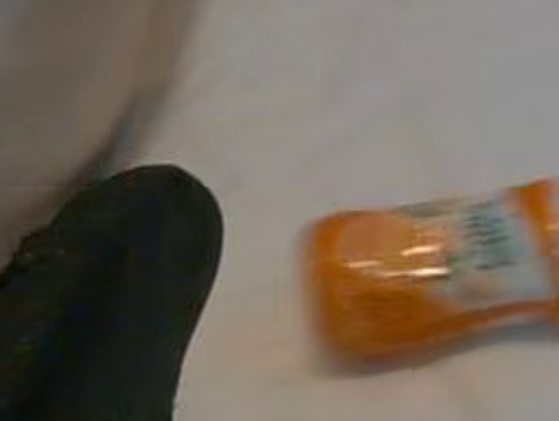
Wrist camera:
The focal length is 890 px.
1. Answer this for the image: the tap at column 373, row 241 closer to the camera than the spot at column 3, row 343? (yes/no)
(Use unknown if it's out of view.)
unknown
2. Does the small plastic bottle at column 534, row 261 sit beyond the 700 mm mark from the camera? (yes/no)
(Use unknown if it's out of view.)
no
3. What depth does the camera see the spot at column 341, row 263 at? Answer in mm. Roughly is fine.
~327 mm
